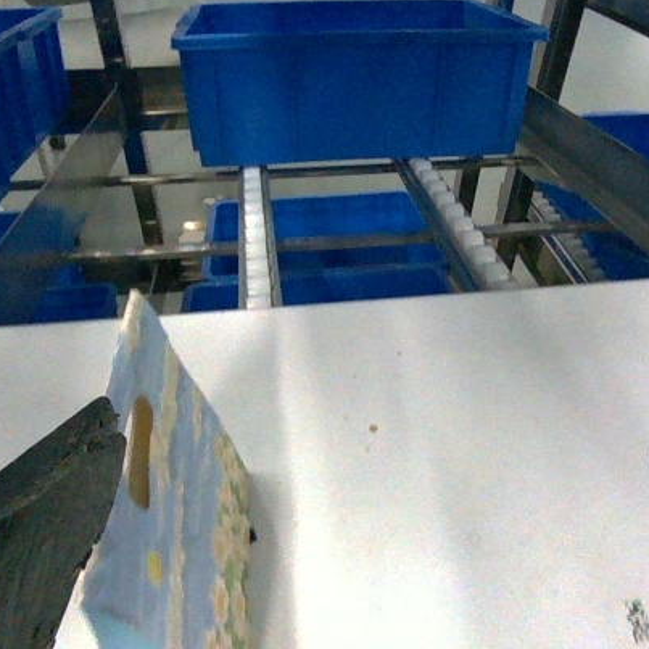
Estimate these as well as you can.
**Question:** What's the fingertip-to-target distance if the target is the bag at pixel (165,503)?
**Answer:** Approximately 0.162 meters

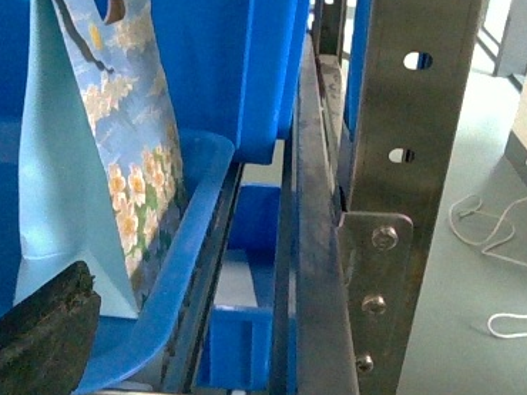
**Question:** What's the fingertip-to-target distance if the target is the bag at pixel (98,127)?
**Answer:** Approximately 0.155 meters

